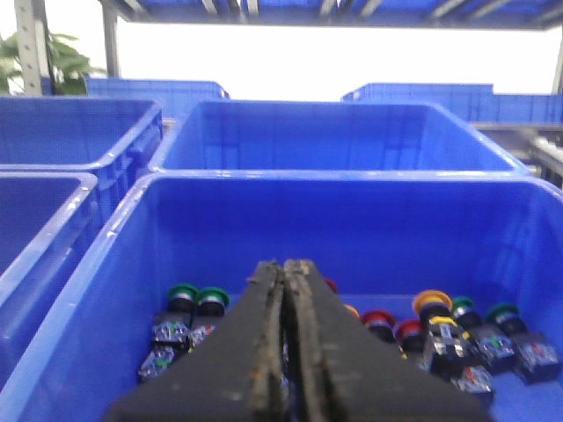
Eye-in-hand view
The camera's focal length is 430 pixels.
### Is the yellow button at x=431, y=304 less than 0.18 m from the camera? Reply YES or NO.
NO.

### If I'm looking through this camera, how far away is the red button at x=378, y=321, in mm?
From the lens, the red button at x=378, y=321 is about 448 mm away.

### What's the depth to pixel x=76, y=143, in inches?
Seen from the camera, pixel x=76, y=143 lies at a depth of 29.1 in.

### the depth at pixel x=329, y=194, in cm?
In this image, the depth of pixel x=329, y=194 is roughly 46.0 cm.

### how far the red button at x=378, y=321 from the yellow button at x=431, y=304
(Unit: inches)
The yellow button at x=431, y=304 lies at a distance from the red button at x=378, y=321 of about 2.2 in.

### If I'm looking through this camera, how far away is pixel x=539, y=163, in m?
The depth of pixel x=539, y=163 is 1.054 m.

